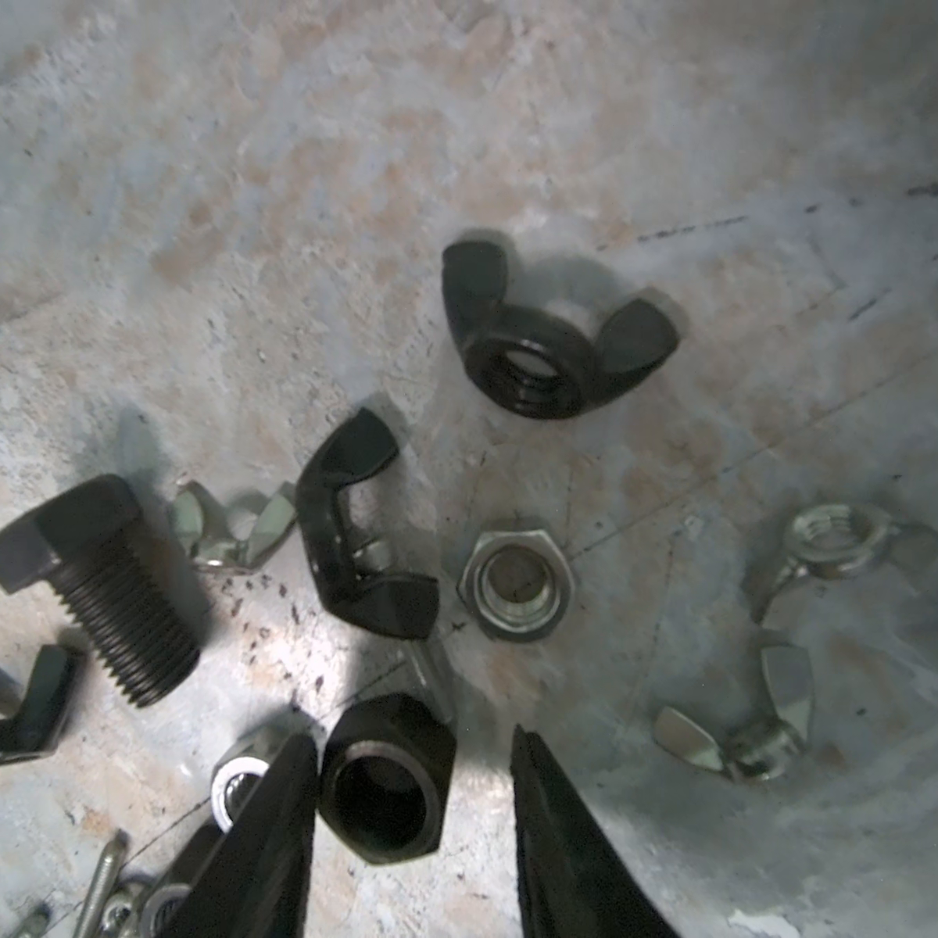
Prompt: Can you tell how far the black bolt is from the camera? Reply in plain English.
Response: 0.099 m, roughly.

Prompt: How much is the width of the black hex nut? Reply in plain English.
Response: I'd say 0.022 m.

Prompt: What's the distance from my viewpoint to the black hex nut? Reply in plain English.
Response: Roughly 0.100 m.

